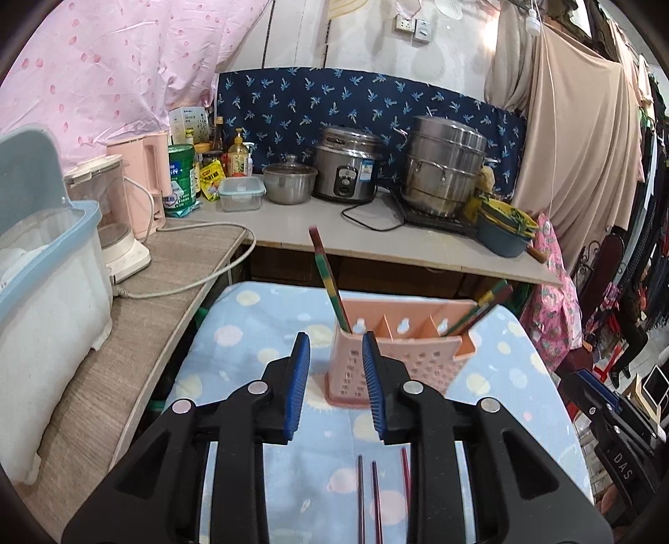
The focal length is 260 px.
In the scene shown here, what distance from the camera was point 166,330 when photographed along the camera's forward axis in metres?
0.300

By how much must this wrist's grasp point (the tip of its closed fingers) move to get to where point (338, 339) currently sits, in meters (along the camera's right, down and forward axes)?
(0.004, 0.034, 0.122)

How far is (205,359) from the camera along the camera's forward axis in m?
0.342

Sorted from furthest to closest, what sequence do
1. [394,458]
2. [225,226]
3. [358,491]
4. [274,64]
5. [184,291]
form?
[274,64]
[225,226]
[184,291]
[394,458]
[358,491]

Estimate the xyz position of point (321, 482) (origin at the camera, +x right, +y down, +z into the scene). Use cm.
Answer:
(-1.6, 24.3, 22.2)

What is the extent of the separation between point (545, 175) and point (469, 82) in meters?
0.577

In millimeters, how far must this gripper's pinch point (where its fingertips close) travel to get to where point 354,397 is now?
218

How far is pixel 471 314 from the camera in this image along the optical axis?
0.815 feet

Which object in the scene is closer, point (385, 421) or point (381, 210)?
point (385, 421)

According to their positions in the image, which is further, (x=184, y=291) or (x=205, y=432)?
(x=184, y=291)

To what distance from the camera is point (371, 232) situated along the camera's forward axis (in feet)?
2.373

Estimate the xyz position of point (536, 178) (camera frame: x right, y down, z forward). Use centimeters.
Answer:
(93.1, -43.1, 86.3)

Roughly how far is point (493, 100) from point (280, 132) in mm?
1057

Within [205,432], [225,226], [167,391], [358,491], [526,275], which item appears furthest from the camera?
[526,275]

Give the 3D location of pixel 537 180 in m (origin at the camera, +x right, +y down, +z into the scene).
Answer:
(0.943, -0.422, 0.865)

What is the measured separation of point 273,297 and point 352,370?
26.6 centimetres

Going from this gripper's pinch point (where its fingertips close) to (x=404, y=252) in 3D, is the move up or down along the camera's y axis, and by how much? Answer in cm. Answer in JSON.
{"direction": "up", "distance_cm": 8.2}

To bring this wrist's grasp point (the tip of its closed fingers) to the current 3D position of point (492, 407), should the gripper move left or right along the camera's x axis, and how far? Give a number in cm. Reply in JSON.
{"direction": "right", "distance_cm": 4.9}

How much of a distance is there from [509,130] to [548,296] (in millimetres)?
760

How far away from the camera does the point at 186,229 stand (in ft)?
1.786

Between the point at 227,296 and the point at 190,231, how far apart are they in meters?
0.206

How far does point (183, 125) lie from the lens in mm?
729

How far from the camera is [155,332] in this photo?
0.957 ft

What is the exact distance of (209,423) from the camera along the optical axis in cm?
6.1

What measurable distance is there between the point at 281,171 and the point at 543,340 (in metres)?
1.208

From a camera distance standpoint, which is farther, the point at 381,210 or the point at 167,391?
the point at 381,210

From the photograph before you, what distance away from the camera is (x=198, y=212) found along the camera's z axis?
69.3 cm
